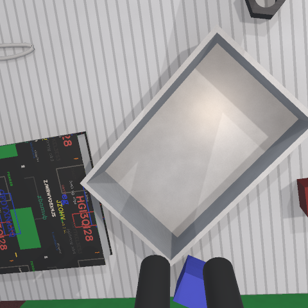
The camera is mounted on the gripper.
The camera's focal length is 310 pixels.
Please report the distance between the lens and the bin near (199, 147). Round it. 32 cm.
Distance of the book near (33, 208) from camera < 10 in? No
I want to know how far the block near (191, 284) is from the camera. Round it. It's 31 cm away.
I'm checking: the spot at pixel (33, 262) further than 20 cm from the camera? Yes
